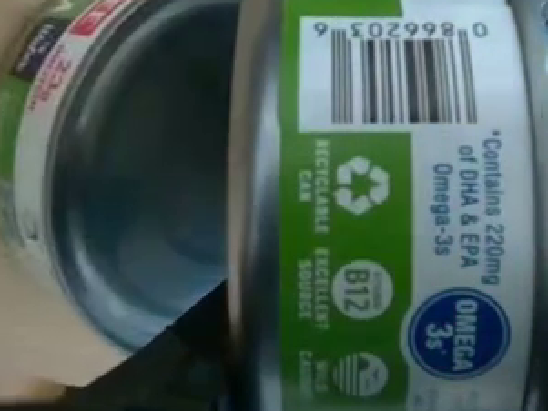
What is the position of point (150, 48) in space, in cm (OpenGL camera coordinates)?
(-2.1, 2.7, -10.3)

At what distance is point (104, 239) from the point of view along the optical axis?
0.104 metres

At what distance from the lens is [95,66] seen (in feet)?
0.333

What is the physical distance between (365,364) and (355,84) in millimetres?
30

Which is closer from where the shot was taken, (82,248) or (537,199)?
(537,199)

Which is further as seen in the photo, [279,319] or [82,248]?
[82,248]

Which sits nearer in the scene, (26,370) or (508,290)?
(508,290)

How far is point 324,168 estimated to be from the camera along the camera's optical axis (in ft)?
0.202

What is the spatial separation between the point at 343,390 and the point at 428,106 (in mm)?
32

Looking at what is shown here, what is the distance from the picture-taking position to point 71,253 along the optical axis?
0.342 feet

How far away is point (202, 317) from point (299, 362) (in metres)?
0.020

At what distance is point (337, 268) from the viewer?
61mm

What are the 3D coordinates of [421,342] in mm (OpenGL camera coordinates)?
(16, -14, -62)

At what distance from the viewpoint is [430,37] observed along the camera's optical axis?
0.066m

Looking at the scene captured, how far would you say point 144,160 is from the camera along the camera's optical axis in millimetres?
104

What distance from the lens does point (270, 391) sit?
6.6 cm

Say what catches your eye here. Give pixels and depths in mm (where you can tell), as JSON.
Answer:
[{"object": "grey-lidded tin", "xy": [90, 168], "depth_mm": 102}, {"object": "label band", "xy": [390, 384]}]
